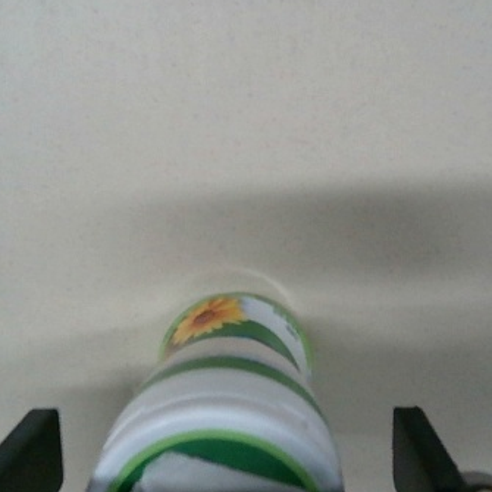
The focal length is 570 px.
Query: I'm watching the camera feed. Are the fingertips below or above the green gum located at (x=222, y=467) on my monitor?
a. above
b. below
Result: a. above
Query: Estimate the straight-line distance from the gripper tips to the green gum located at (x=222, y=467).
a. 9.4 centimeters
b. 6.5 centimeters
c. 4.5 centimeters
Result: c. 4.5 centimeters
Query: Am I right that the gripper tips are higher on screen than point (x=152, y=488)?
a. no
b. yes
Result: b. yes
